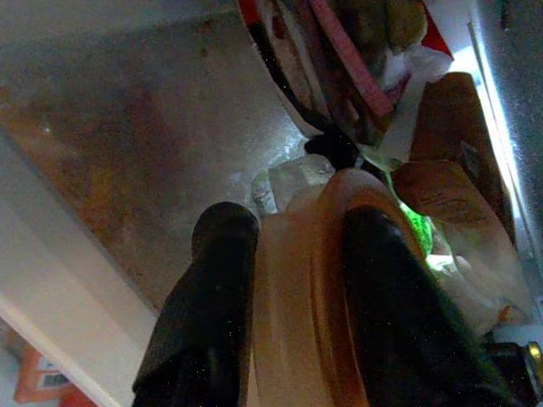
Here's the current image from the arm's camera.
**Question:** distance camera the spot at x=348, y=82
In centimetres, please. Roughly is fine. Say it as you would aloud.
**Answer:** Twenty-seven centimetres

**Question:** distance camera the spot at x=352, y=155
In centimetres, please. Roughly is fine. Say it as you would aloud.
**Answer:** Twenty-nine centimetres

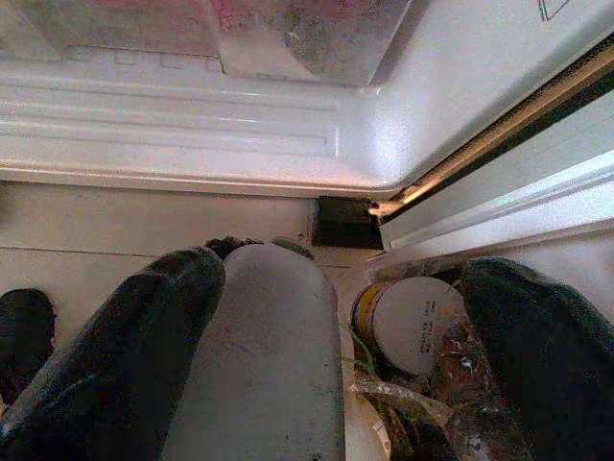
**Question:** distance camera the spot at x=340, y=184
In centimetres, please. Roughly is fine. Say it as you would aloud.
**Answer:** Thirty-nine centimetres

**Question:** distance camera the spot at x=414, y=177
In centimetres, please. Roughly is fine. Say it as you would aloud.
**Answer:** Thirty-four centimetres

